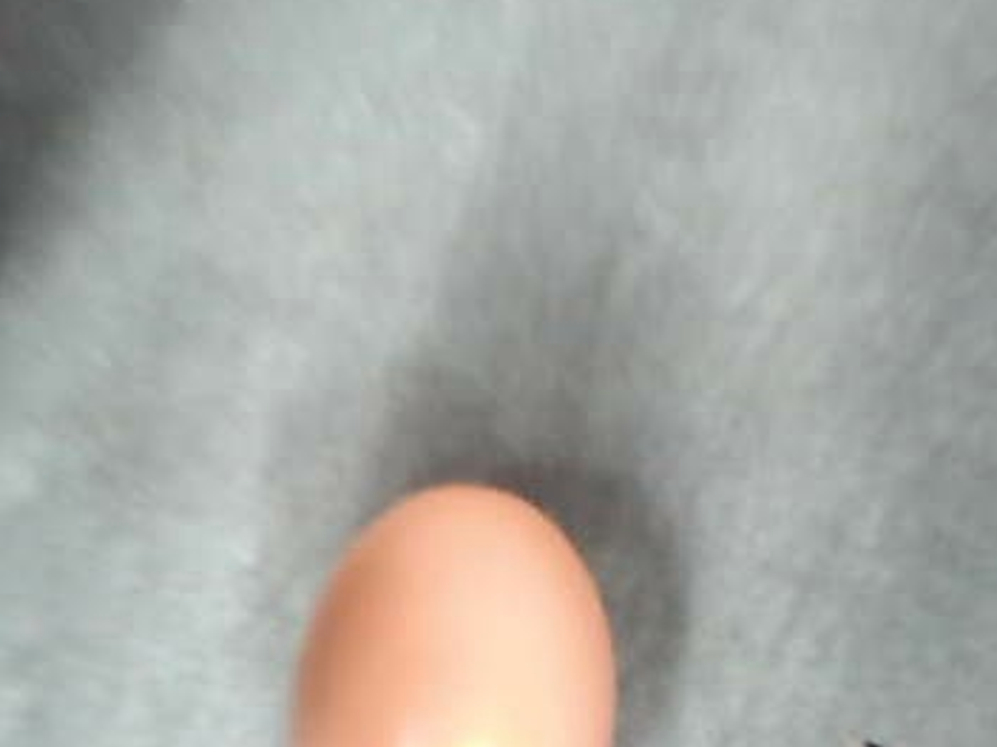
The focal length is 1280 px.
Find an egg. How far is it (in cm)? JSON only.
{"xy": [453, 697], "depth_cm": 15.8}
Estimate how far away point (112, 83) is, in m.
0.21
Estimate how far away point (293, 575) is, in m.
0.20
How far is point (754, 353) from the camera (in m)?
0.20
